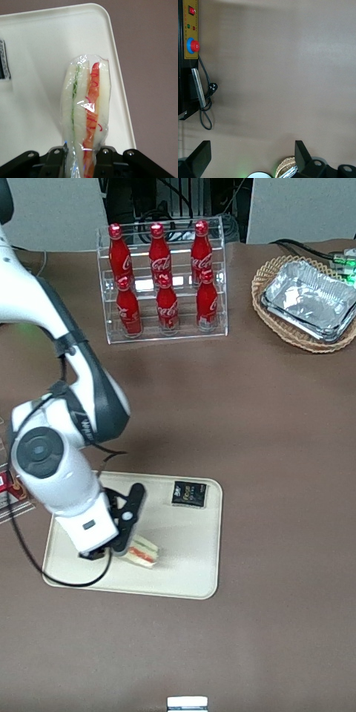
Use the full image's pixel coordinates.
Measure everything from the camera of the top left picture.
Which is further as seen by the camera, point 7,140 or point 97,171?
point 7,140

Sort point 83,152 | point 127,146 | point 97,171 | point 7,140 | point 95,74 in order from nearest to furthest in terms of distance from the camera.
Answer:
point 97,171, point 83,152, point 95,74, point 7,140, point 127,146

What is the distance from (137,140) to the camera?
28.5cm

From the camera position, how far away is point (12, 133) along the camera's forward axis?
0.861ft

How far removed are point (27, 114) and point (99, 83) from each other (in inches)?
7.20

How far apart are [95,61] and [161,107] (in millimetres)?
207

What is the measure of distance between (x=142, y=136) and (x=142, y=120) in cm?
3.3

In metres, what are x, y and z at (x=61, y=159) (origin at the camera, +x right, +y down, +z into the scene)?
(-0.019, 0.048, 0.099)

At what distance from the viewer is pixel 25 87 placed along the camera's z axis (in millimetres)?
266

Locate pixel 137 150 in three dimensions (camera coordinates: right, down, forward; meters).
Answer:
(0.036, 0.046, 0.107)

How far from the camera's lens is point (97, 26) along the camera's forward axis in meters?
0.279

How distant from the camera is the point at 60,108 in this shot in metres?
0.271

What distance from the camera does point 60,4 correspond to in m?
0.274

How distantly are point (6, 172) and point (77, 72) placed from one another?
0.095 meters

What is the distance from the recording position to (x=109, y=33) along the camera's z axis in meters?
0.281

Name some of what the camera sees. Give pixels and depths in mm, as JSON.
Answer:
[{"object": "sandwich", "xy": [86, 110], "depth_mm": 128}]

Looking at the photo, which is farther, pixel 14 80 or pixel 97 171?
pixel 14 80

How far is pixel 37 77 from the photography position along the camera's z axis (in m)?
0.268
